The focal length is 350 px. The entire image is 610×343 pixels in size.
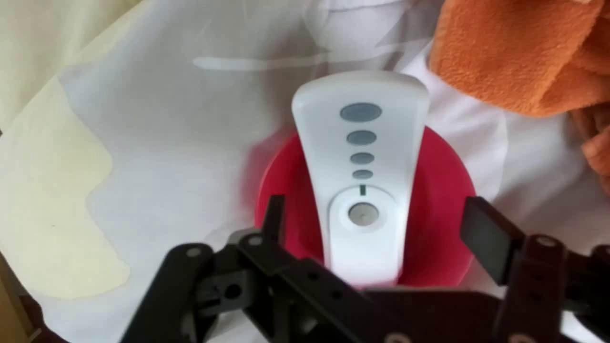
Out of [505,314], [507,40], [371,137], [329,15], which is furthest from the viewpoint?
[329,15]

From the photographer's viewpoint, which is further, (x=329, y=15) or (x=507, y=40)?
(x=329, y=15)

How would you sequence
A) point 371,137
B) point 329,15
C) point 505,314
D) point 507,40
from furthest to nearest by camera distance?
point 329,15
point 507,40
point 371,137
point 505,314

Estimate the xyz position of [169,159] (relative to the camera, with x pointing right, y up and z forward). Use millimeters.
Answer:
(-73, 7, 186)

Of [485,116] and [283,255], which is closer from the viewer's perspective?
[283,255]

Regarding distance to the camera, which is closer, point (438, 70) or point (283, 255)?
point (283, 255)

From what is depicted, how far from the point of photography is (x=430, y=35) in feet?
0.653

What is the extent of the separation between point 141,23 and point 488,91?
7.14 inches

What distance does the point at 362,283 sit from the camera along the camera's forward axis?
0.642ft

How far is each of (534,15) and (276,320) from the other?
0.582 ft

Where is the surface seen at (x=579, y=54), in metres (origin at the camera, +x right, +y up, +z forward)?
(0.143, 0.062, 0.184)

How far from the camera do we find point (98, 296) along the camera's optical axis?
223 mm

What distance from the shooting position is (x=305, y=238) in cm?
20.0

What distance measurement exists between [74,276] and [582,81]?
0.315 m

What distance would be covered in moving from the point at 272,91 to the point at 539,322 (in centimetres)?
15.4

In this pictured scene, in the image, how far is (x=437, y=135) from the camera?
0.610ft

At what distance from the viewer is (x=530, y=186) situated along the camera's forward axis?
215 mm

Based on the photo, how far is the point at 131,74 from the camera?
17.1cm

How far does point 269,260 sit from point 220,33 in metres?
0.122

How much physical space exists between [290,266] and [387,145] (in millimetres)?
75

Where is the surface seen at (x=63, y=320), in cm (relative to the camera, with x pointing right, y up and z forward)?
(-16.4, -10.0, 23.6)

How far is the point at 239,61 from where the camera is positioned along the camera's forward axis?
0.178 meters

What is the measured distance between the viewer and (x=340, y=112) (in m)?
0.139
